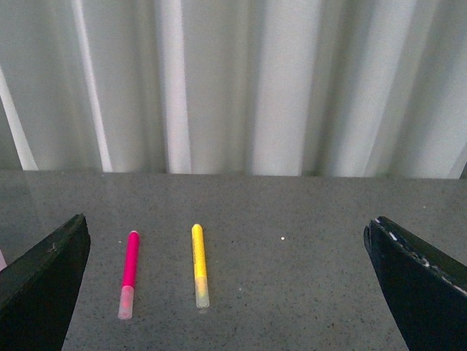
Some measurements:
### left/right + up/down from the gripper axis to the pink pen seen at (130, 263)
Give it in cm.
It's 9.3 centimetres to the left and 28.3 centimetres down.

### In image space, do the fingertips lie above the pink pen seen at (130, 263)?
Yes.

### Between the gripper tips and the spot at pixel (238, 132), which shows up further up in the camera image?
In the camera image, the spot at pixel (238, 132) appears further up.

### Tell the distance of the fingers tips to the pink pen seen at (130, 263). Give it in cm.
Looks like 38.0 centimetres.

